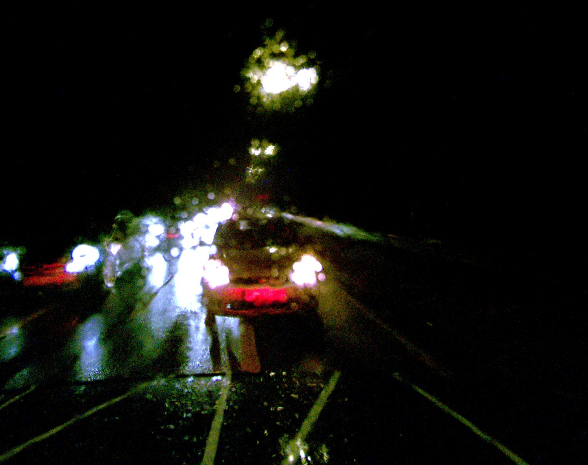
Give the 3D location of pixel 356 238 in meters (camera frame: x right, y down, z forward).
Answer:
(1.82, 0.16, 10.20)

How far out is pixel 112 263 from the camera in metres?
6.13

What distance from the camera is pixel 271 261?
4553 mm

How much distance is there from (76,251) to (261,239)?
3394 millimetres

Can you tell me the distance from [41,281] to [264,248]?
3.95m

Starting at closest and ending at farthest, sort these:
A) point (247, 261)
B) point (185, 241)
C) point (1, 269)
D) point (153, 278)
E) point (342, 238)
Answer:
1. point (247, 261)
2. point (1, 269)
3. point (153, 278)
4. point (342, 238)
5. point (185, 241)

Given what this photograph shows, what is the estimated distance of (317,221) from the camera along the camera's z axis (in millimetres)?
15963

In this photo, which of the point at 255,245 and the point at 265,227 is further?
the point at 255,245

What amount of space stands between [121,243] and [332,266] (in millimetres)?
5221

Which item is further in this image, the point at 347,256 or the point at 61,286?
the point at 347,256

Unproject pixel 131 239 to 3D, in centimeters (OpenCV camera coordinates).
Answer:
(-396, 19, 745)

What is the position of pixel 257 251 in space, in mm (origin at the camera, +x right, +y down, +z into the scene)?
(-677, 362, 6074)

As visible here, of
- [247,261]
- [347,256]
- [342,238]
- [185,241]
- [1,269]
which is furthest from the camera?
[185,241]

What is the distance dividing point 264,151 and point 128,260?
152 feet

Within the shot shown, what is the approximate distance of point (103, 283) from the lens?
5.78m

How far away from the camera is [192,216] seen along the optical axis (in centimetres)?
1459

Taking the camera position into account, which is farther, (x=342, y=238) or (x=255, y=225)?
(x=342, y=238)

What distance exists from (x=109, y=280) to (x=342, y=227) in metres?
7.71

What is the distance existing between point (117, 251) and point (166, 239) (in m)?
6.72

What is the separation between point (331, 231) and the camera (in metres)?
12.6

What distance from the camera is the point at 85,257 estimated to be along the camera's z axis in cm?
534

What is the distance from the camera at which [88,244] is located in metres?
6.07

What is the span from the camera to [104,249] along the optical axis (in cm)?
590
